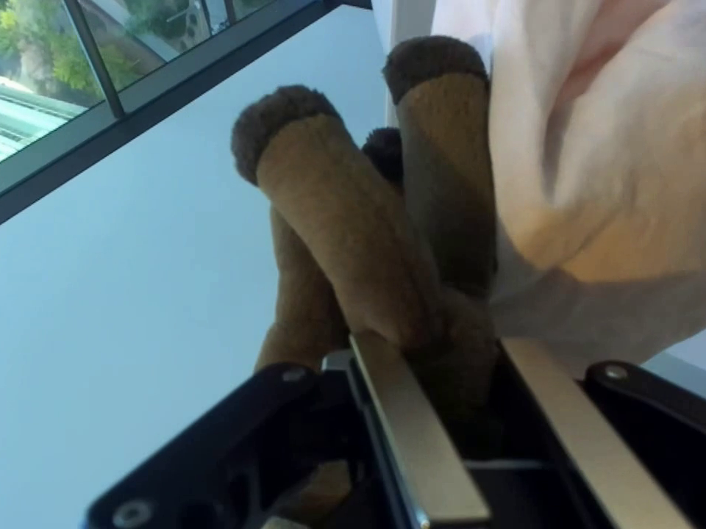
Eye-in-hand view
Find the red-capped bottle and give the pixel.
not visible
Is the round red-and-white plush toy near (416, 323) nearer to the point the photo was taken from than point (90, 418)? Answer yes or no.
no round red-and-white plush toy in view
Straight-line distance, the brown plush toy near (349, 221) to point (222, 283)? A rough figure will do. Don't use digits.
ninety-one centimetres
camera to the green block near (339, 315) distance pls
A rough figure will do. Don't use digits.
not in the image
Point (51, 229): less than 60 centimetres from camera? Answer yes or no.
no
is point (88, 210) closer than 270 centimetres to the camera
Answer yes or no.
yes
